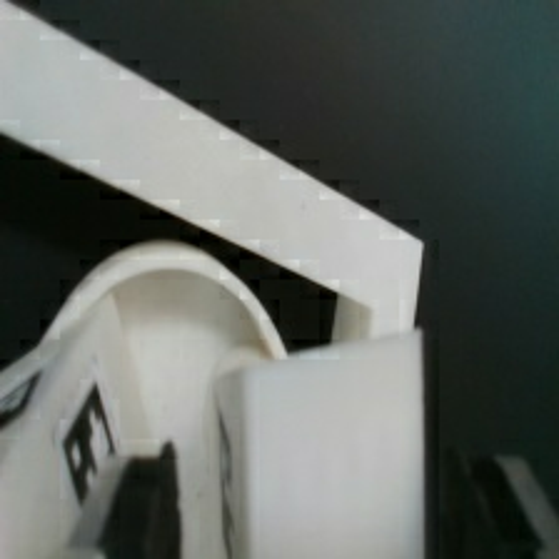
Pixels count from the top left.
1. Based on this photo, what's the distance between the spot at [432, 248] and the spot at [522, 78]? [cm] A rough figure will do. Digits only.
8
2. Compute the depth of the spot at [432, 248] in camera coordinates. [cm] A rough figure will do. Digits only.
20
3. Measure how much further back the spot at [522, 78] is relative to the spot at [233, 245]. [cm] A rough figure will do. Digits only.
5
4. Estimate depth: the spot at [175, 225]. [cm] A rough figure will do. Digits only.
16
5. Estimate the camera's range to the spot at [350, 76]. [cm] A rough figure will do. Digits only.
18
